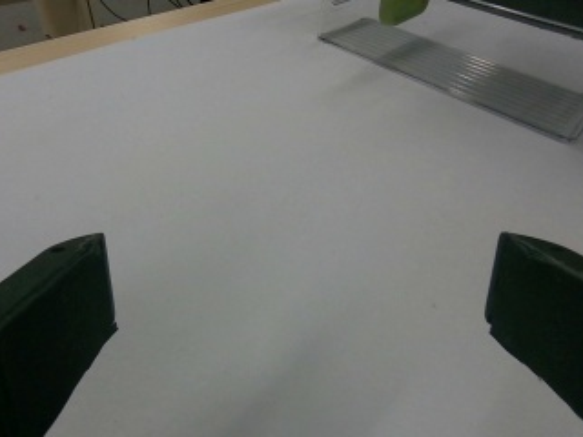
(1) More than 20 cm between the camera and the spot at (347,50)? Return a boolean.
Solution: true
(2) I'd like the distance from the camera to the spot at (246,132).
Solution: approx. 28.7 cm
(3) Along the viewing direction, how far away is the spot at (409,233)?
Solution: approx. 23.5 cm
(4) does the spot at (37,59) sit closer to the lens than the spot at (208,294) does
Return a boolean.
Solution: false
(5) What's the camera's distance to the spot at (476,139)?
Solution: approx. 31.4 cm
(6) What is the Euclidean distance between the spot at (532,405) and the spot at (37,59)?
Solution: approx. 45.0 cm
(7) what depth is the spot at (532,405) at
Solution: approx. 17.3 cm
(8) What is the Euclidean distance between the spot at (208,294) and the spot at (246,132)?
Solution: approx. 13.9 cm
